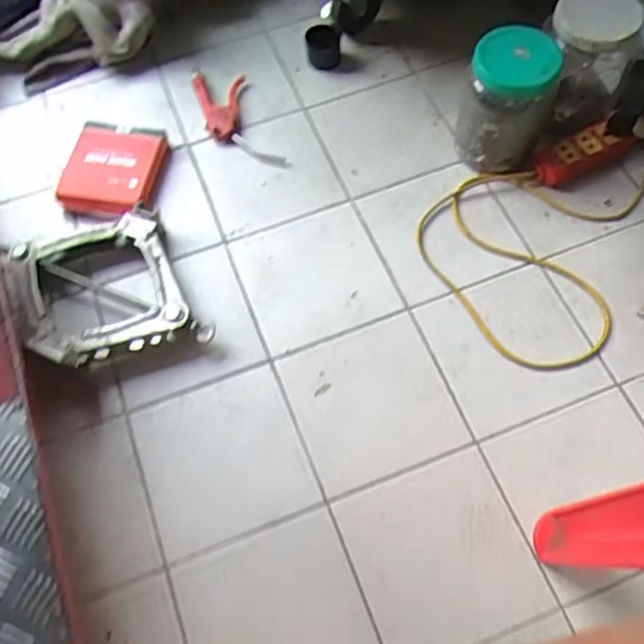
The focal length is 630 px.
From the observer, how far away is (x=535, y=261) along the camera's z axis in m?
0.867

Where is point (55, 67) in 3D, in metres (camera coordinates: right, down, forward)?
(-0.420, -0.402, 0.986)

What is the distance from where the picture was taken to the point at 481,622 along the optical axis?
26.93 inches

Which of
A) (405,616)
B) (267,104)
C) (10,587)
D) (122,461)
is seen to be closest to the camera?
(10,587)

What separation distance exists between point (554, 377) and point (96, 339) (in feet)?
1.883

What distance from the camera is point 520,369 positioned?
2.618ft

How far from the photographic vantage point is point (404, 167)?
924 mm

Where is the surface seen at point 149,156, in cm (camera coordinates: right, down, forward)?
(-25.0, -24.0, 90.3)

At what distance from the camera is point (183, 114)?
3.105ft

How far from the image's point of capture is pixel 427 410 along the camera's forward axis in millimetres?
784

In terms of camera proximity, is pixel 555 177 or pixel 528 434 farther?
pixel 555 177

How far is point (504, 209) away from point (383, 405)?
1.123ft

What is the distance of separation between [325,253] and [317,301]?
2.80 inches

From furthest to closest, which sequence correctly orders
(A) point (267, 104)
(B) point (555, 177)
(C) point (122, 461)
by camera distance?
1. (A) point (267, 104)
2. (B) point (555, 177)
3. (C) point (122, 461)

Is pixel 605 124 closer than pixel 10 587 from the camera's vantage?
No

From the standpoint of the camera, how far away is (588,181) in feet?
2.950

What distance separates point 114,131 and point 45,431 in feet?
1.472

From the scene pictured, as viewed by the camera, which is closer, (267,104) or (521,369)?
(521,369)

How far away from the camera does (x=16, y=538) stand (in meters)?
0.557

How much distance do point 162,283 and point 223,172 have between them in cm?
20.9

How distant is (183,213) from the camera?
90.1 cm

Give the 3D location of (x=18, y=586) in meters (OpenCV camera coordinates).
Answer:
(-0.262, 0.228, 0.540)

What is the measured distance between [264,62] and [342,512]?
691 mm
